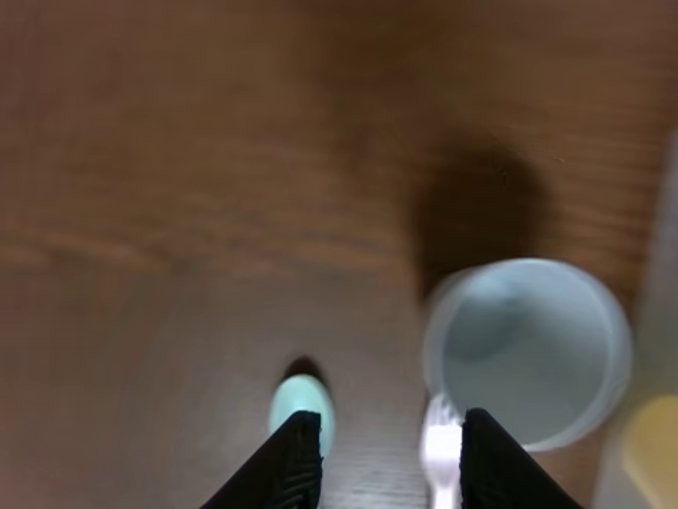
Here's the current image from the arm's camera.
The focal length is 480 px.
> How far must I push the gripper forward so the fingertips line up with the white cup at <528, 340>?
Roughly 145 mm ahead of the tips.
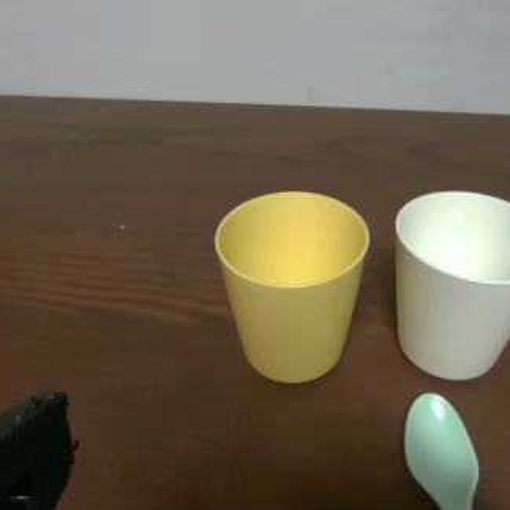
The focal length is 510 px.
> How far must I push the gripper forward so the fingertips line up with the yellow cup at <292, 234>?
Roughly 192 mm ahead of the tips.
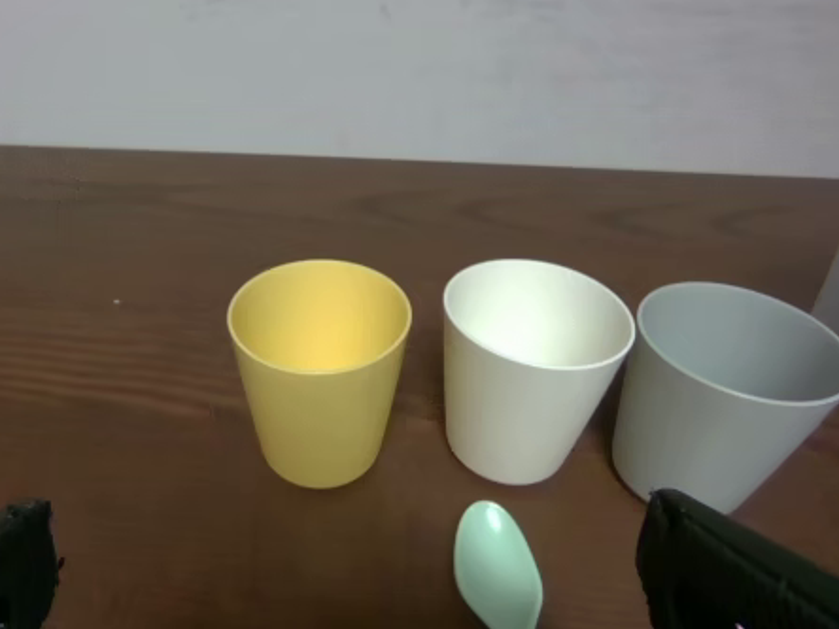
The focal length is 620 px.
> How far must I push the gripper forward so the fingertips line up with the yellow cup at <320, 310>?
Roughly 192 mm ahead of the tips.
